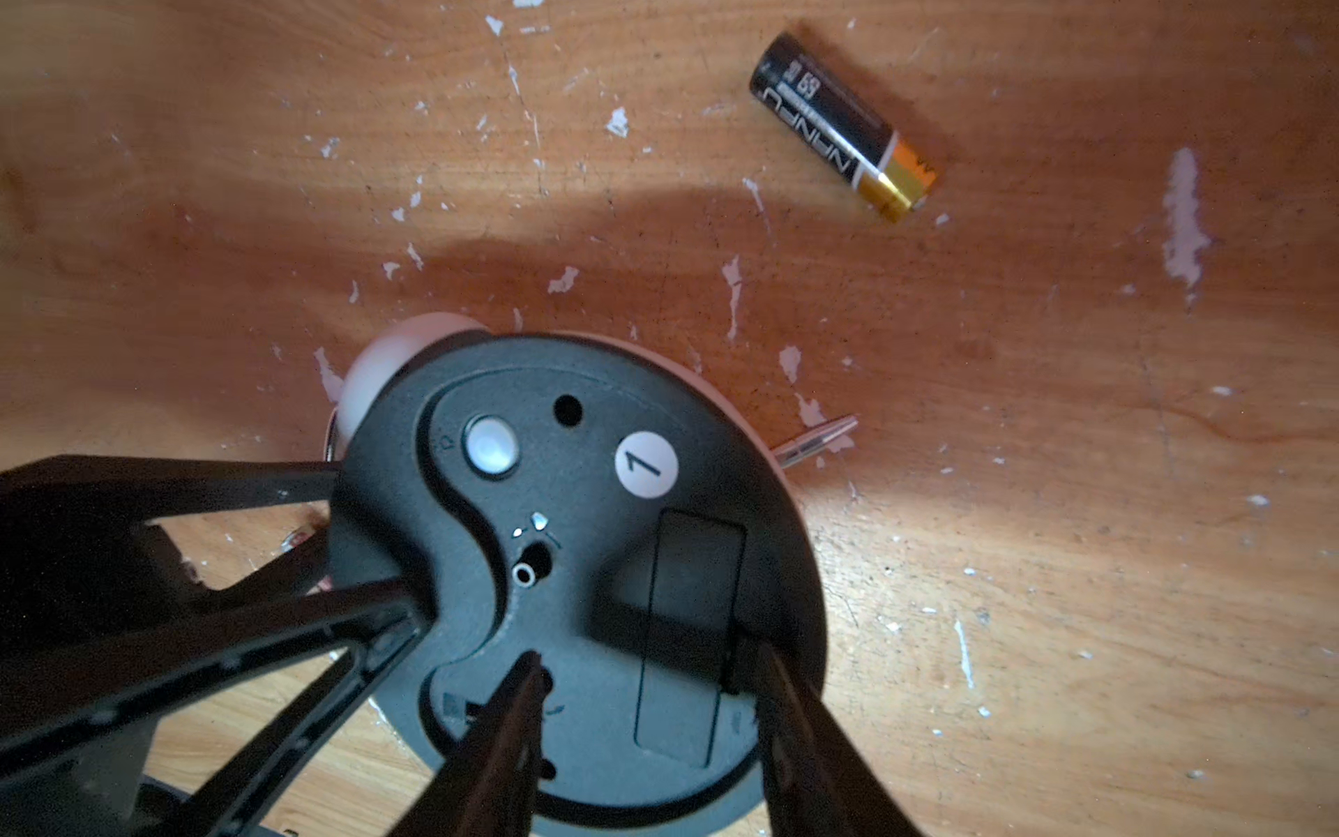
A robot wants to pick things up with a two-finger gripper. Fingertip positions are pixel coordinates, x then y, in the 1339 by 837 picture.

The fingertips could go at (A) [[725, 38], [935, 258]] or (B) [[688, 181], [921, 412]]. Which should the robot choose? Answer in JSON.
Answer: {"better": "A", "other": "misses"}

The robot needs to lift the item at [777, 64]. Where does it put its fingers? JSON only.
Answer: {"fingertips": [[786, 202], [894, 68]]}

